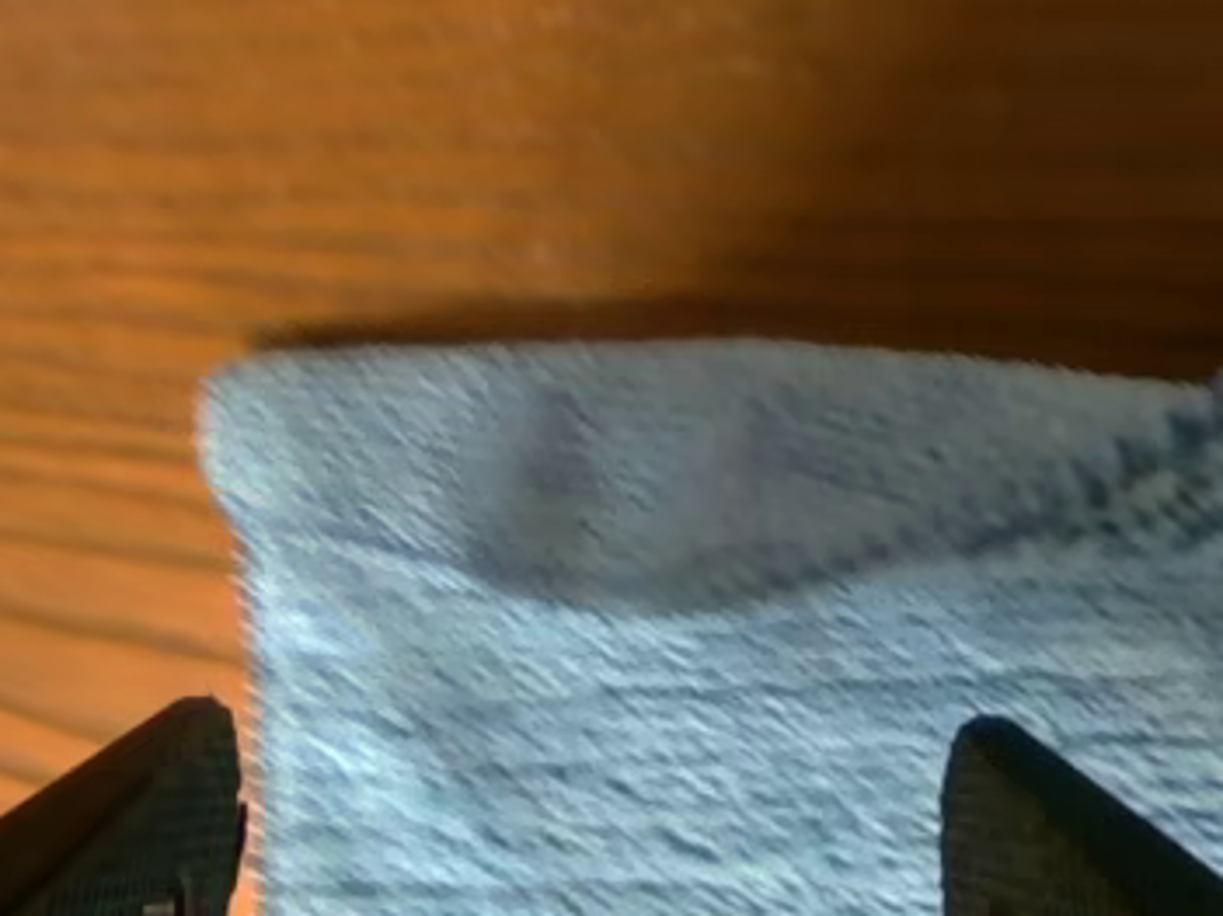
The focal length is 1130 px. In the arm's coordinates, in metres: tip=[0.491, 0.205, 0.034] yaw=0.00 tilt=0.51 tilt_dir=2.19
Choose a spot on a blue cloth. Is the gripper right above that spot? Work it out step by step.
Blue cloth: at (663, 576)
Going straight down, the gripper lands at: (692, 678)
Error right in the image ≈ -0.004 m
Error up in the image ≈ 0.012 m
Image right, in the arm's axes = (cos(yaw), sin(yaw)) = (cos(0.00), sin(0.00)) = (1.000, 0.000)
Image up, in the arm's axes = (-sin(yaw), cos(yaw)) = (0.000, 1.000)
Move = error right × image right + error up × image up = -0.004 × (1.000, 0.000) + 0.012 × (0.000, 1.000) = (-0.004, 0.012) m
Target = tip + move = (0.491, 0.205) + (-0.004, 0.012) = (0.487, 0.217) m
Distance to move = √((-0.004)² + 0.012²) = 0.013 m
Lined up (within 0.02 m)? 0.013 < 0.02, so yes
